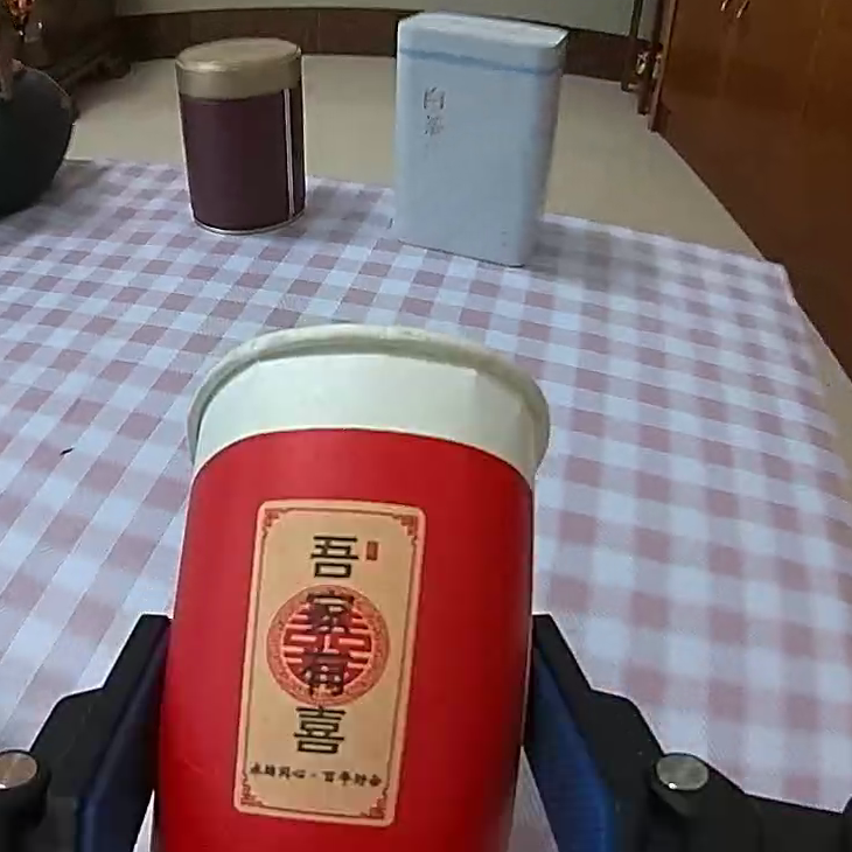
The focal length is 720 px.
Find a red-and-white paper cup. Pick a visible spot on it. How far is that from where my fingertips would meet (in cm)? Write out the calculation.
Where the fingertips would meet: at (347, 642), depth ≈ 12.9 cm
Red-and-white paper cup: at (356, 574), depth ≈ 8.9 cm
Forward = object depth - fingertip depth = 8.9 - 12.9 = -4.0 cm
Right of the fingertips ≈ 0.1 cm
Down from the fingertips ≈ -2.0 cm
Total distance = √(forward² + right² + down²) = √((-4.0)² + 0.1² + (-2.0)²) = 4.5 cm
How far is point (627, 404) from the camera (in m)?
0.293
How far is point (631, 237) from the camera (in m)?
0.405
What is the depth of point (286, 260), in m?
0.377
